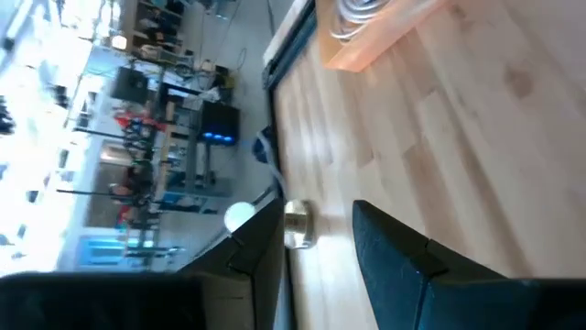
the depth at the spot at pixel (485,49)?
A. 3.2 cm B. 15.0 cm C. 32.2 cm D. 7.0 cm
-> C. 32.2 cm
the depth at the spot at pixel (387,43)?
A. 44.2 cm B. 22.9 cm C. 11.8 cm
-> A. 44.2 cm
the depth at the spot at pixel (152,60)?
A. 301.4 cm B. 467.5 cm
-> B. 467.5 cm
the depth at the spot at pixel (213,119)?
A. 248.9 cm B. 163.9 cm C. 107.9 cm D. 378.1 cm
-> D. 378.1 cm
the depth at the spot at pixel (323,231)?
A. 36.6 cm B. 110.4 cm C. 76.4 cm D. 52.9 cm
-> D. 52.9 cm
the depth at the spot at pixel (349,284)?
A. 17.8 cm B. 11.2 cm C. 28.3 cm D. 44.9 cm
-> D. 44.9 cm
